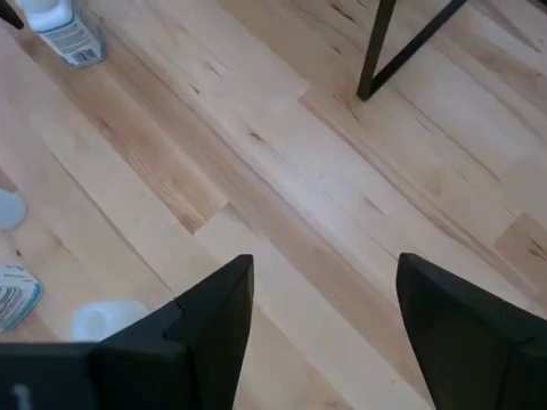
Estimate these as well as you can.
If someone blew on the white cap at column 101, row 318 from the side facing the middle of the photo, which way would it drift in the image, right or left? Left
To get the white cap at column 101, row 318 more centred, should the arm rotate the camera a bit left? Yes
